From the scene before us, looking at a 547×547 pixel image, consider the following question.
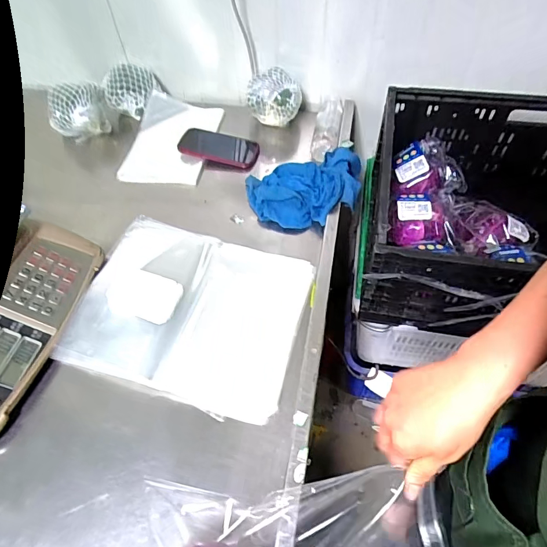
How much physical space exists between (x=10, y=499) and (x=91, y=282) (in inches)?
12.02

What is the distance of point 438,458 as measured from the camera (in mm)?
348

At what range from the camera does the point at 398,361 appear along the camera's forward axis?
1046mm

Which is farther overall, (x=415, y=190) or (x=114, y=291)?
(x=415, y=190)

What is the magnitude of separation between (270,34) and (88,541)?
0.91 metres

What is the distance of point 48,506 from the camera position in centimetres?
49.5

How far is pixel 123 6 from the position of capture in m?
0.81

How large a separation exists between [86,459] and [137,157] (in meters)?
0.57

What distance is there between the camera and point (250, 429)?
1.789ft

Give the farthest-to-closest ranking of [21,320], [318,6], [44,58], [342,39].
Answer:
[44,58]
[342,39]
[318,6]
[21,320]

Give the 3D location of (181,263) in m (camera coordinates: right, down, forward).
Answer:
(-0.149, -0.015, 0.652)

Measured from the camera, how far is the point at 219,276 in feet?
2.17

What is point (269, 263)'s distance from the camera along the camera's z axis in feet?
2.23

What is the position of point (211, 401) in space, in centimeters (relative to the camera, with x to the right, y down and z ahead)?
(-8.6, 18.0, 56.5)

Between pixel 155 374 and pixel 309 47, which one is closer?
pixel 155 374

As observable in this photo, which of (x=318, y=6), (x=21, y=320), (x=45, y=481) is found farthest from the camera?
(x=318, y=6)

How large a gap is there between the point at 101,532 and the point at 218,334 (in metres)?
0.28

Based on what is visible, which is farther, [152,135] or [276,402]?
[152,135]

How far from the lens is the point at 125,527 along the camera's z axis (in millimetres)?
480

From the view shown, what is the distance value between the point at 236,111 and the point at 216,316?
0.52 m

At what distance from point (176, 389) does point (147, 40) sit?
2.418ft

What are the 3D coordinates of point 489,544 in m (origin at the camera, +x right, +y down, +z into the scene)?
(0.186, 0.233, 0.347)

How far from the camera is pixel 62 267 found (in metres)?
0.64
